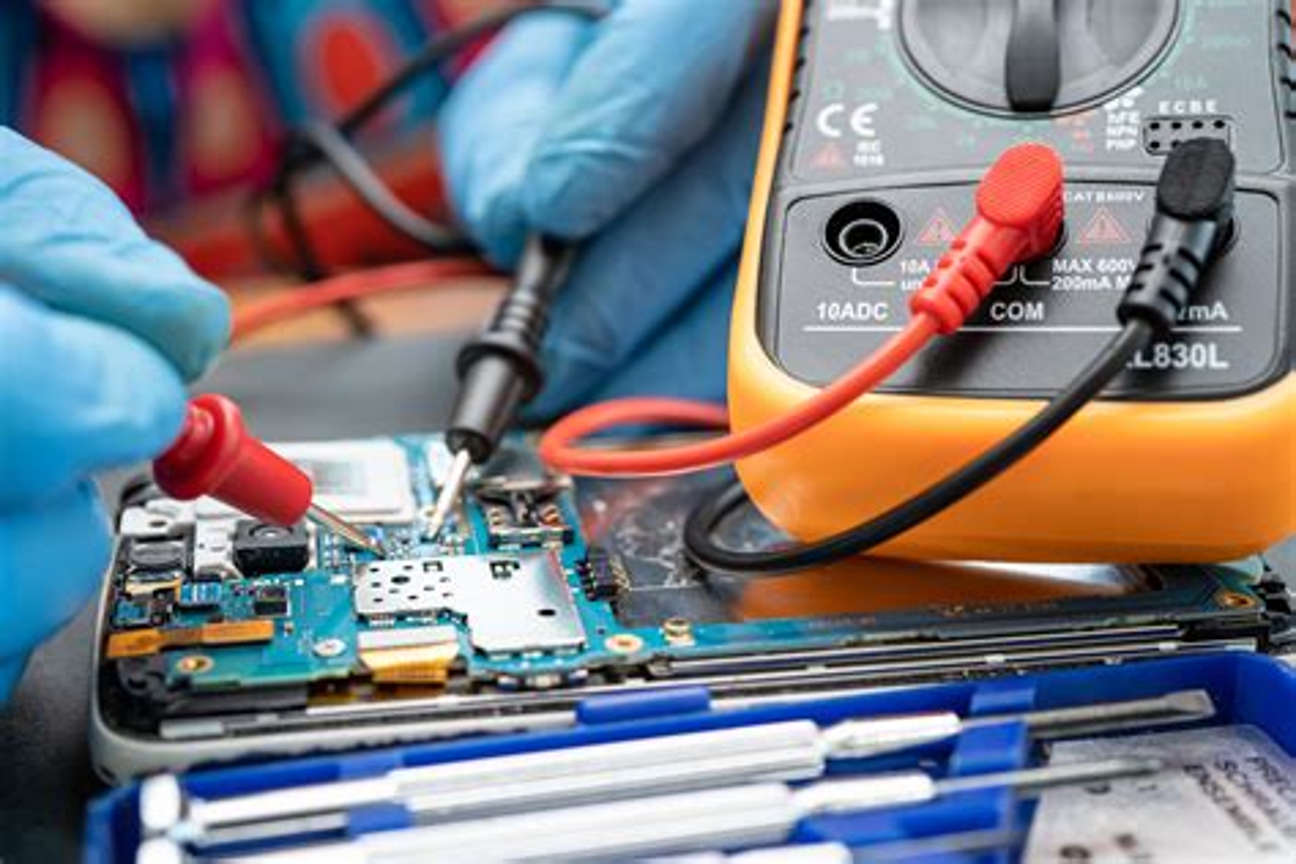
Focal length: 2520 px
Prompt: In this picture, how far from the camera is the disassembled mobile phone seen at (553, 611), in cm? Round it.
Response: About 28 cm

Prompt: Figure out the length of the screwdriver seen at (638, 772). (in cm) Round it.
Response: About 11 cm

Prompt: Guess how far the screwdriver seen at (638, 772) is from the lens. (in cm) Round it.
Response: About 26 cm

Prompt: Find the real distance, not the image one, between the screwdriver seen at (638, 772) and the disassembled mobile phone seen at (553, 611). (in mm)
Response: About 31 mm

